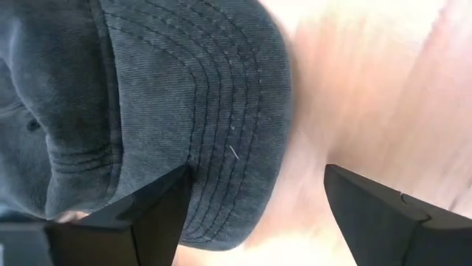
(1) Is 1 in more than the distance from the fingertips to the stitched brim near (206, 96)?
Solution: No
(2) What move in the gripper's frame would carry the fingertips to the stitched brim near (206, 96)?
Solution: Left 0.9 in, then up 1.4 in, then forward 0.3 in
